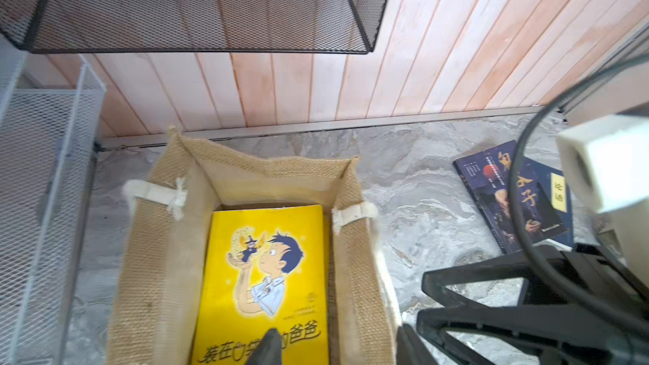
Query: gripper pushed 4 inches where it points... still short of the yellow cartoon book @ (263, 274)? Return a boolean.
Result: True
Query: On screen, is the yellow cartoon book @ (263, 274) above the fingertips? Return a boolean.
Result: True.
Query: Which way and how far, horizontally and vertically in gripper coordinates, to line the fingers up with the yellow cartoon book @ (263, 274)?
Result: 90 millimeters to the left and 128 millimeters down.
